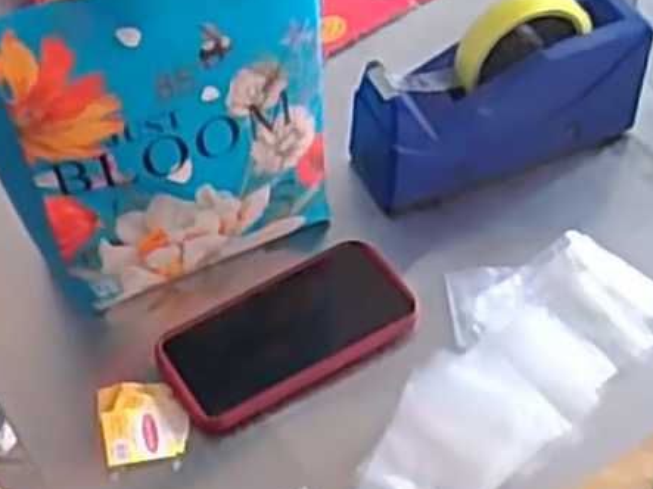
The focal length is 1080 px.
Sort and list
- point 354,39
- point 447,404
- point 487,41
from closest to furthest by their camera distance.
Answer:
point 447,404 < point 487,41 < point 354,39

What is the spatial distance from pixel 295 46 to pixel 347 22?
11.62 inches

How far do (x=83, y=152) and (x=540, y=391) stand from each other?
0.32 metres

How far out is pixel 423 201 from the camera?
822 mm

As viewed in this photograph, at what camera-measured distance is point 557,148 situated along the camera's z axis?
2.740ft

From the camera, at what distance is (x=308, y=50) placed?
687 millimetres

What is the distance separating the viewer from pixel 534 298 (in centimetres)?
74.7

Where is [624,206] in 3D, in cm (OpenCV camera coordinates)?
(21.8, -2.7, 83.8)

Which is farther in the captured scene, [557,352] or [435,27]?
[435,27]

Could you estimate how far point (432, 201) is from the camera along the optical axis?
2.705ft

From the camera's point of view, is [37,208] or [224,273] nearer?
[37,208]

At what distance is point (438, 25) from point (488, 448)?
45.7 centimetres

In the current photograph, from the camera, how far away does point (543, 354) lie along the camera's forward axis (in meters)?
0.70

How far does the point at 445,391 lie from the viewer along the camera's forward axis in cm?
68.5

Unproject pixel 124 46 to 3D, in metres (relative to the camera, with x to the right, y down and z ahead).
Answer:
(-0.116, -0.113, 0.616)

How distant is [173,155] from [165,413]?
0.17 metres

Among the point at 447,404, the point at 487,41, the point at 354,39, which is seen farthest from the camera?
the point at 354,39

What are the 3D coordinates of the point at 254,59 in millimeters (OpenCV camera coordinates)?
(-45, -112, 666)

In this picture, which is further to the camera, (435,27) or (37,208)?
(435,27)

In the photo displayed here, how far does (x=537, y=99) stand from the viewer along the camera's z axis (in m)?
0.80

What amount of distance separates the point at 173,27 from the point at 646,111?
432 mm

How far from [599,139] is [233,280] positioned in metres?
0.29

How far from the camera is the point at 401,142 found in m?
0.78
